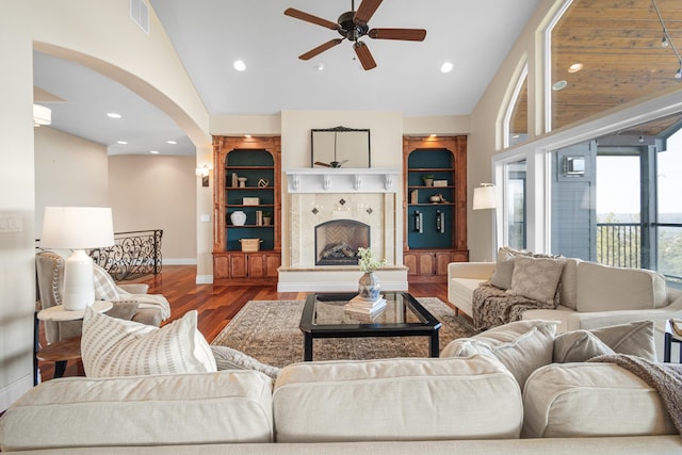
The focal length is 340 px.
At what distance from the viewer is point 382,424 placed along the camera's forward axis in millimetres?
752

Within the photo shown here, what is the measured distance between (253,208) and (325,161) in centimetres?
171

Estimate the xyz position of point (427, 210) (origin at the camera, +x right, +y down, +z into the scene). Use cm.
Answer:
(166, -33, 651)

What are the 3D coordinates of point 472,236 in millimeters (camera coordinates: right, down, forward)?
(2345, 152, 6082)

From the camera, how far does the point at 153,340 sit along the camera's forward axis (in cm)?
99

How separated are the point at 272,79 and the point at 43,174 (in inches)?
185

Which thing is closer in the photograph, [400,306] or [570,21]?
[400,306]

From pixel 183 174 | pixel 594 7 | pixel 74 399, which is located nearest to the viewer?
pixel 74 399

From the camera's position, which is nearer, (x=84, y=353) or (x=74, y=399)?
(x=74, y=399)

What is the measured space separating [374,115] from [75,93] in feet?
14.6

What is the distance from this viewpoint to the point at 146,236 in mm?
8516

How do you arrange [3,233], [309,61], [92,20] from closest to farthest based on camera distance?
[3,233], [92,20], [309,61]

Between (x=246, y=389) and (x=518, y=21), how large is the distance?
5.33 m

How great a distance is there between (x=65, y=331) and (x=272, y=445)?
8.44 feet

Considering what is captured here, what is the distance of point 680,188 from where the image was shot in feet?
8.64

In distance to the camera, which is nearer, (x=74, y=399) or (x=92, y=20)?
(x=74, y=399)

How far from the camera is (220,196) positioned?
6.14 m

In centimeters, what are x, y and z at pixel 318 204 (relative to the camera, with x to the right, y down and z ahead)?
(-40, -41, 593)

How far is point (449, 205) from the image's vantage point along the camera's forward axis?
21.2 feet

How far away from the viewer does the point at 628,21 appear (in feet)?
10.4

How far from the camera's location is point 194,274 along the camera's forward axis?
24.2 feet

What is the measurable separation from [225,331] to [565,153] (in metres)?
4.30

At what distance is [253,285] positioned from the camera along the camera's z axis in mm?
6094
